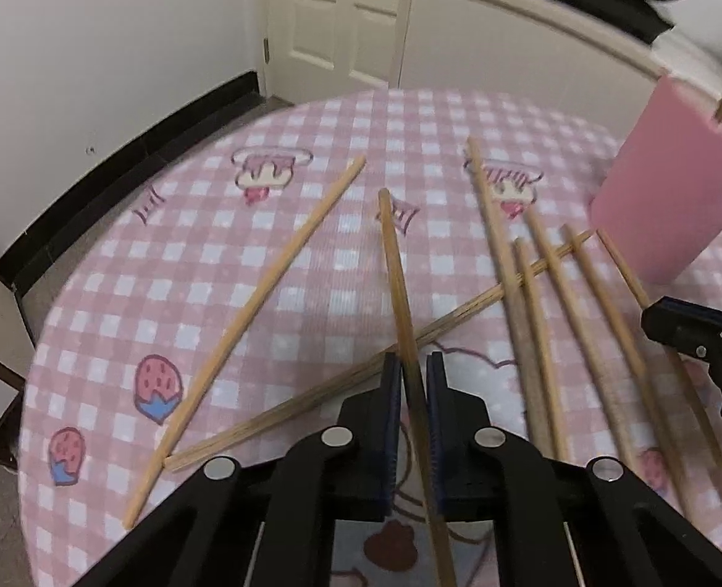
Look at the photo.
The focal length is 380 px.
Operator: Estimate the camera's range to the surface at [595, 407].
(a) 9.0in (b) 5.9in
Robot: b
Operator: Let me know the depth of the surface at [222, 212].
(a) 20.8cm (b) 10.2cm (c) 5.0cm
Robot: a
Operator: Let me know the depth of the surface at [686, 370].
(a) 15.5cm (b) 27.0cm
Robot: a
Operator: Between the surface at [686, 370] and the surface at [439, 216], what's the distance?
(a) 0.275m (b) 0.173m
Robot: b
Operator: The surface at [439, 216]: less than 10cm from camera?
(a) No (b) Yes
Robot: a
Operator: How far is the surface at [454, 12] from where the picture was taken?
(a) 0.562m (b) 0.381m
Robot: b
